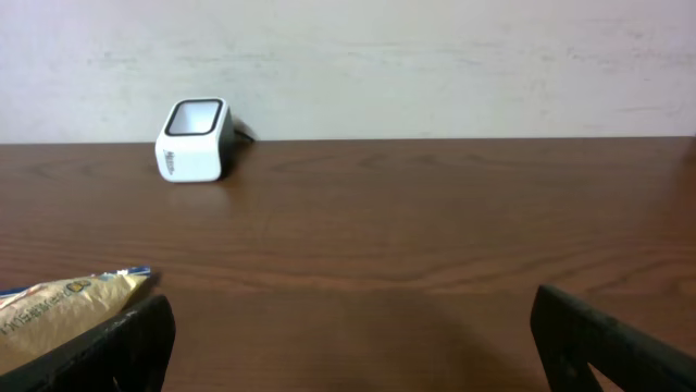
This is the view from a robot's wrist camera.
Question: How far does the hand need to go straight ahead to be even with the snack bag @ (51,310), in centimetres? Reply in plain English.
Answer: Along where the gripper points, the separation between its tips and the snack bag @ (51,310) is 12.2 centimetres.

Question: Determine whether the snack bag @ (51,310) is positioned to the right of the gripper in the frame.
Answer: no

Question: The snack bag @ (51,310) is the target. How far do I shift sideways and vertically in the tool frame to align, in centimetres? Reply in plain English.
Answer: The alignment correction needed for the snack bag @ (51,310) in the end effector's frame is 21.3 centimetres to the left and 11.0 centimetres down.

